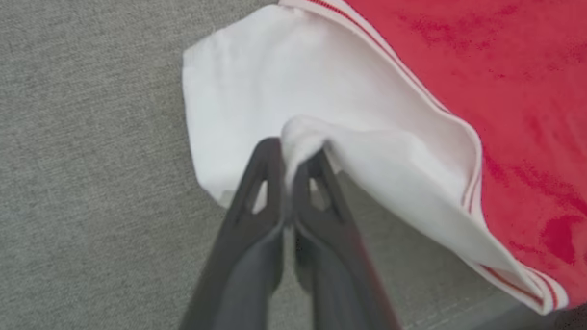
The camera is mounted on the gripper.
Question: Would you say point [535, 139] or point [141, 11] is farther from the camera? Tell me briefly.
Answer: The more distant is point [535, 139].

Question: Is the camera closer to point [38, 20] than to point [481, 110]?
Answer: Yes

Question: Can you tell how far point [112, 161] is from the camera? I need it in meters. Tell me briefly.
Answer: It's 0.172 metres away.

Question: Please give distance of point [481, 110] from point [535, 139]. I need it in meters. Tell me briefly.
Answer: Roughly 0.027 metres.

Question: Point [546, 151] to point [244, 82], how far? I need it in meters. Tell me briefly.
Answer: Close to 0.134 metres.

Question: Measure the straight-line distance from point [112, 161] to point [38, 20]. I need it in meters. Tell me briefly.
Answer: I get 0.061 metres.

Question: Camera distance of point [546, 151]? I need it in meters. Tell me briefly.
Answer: About 0.207 metres from the camera.

